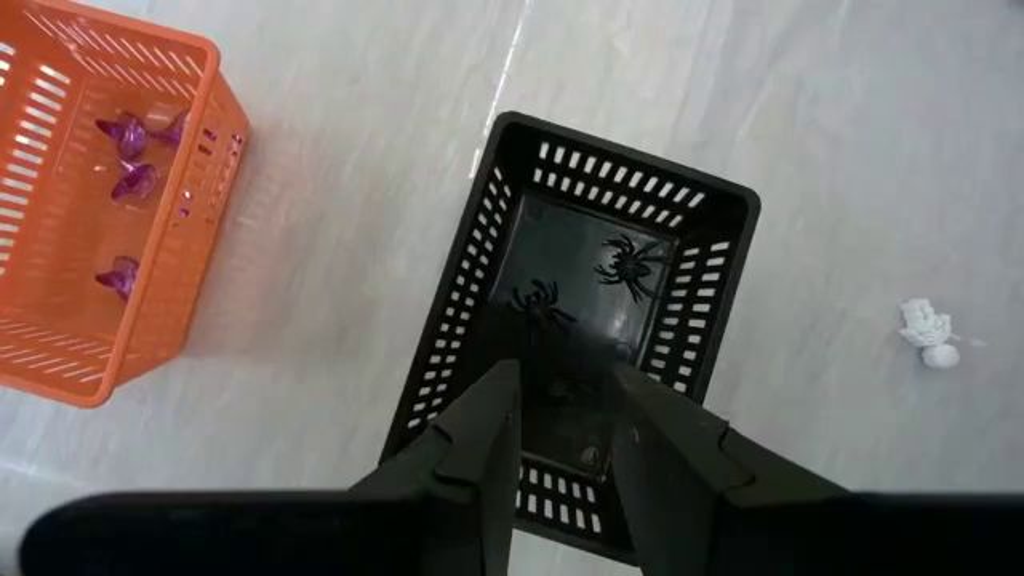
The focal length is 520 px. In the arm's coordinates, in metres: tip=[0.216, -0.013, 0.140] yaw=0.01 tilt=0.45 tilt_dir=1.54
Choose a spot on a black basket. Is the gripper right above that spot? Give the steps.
Black basket: pixel (642, 202)
Where the gripper would land: (532, 362)
Offset right in the picture ≈ 0.050 m
Offset up in the picture ≈ 0.074 m
Picture right, in the arm's axes = (cos(yaw), sin(yaw)) = (cos(0.01), sin(0.01)) = (1.000, 0.010)
Picture up, in the arm's axes = (-sin(yaw), cos(yaw)) = (-0.010, 1.000)
Move = offset right * picture right + offset up * picture up = 0.050 * (1.000, 0.010) + 0.074 * (-0.010, 1.000) = (0.049, 0.074) m
Target = tip + move = (0.216, -0.013) + (0.049, 0.074) = (0.265, 0.061) m
Length of the move = sqrt(0.049^2 + 0.074^2) = 0.089 m
Lined up (within 0.02 m)? 0.089 >= 0.02, so no
